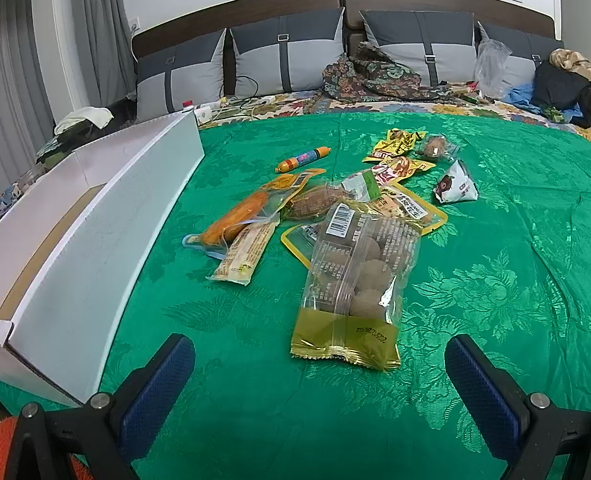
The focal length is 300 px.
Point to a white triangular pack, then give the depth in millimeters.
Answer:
[456, 187], 301 millimeters

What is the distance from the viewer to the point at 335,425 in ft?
0.501

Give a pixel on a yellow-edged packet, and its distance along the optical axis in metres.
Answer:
[405,209], 0.278 metres

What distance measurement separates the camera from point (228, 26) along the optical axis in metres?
1.273

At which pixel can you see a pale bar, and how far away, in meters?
(244,252), 0.269 meters

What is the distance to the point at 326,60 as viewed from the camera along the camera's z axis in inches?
46.26

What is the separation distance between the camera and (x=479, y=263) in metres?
0.233

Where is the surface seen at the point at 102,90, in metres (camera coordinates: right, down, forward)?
(-1.229, -0.940, 1.392)

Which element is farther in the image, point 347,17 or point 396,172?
point 347,17

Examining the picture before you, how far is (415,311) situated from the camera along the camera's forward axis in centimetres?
20.8

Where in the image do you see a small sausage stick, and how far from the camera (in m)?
(303,158), 0.431 m

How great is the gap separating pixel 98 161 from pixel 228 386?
1.805 ft

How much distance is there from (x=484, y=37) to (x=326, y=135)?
1295 mm

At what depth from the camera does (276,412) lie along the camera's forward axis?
0.165 m

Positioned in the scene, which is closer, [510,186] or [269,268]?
[269,268]

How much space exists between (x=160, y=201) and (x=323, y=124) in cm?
37.9

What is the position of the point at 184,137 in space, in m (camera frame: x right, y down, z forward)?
(-0.187, -0.172, 0.450)

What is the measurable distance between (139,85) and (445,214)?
172.7 cm

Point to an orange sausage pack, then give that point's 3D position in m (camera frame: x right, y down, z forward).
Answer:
(236, 216), at (-0.061, -0.024, 0.301)

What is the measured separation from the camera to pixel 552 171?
1.154 feet

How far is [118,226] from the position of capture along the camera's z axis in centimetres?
26.0

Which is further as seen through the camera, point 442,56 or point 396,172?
point 442,56

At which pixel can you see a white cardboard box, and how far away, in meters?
(121, 228), 0.265 meters
